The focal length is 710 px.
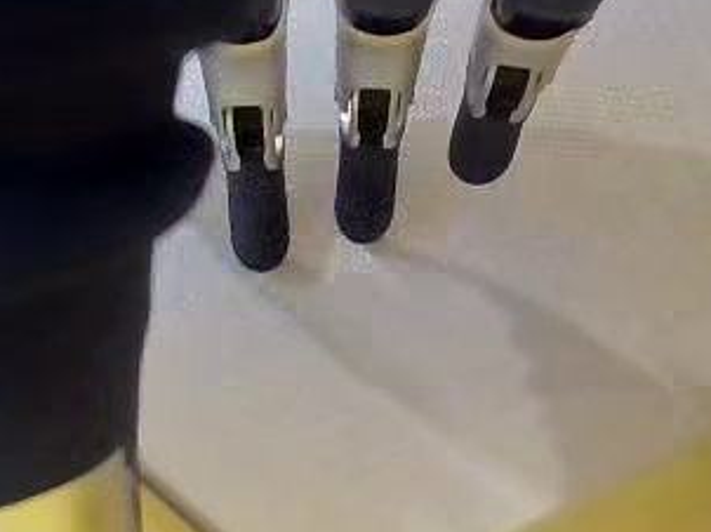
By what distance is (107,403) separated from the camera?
0.060 meters

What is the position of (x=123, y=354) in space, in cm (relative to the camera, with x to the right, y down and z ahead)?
(-2.0, 0.8, 6.1)

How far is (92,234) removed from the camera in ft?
0.168

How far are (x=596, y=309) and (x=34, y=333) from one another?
0.411ft

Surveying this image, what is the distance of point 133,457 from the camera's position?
0.068m

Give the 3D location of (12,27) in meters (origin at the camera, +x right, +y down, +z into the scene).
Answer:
(-0.020, -0.014, 0.043)

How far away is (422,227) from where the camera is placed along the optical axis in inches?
5.89

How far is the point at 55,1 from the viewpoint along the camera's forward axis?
0.144 ft

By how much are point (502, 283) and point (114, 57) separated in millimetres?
116

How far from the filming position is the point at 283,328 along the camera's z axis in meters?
0.159

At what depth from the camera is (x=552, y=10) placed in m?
0.095

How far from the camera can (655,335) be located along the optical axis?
155 mm

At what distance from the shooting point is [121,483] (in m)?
0.065

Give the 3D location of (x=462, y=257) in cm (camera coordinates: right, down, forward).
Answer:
(2.1, -0.1, 15.1)
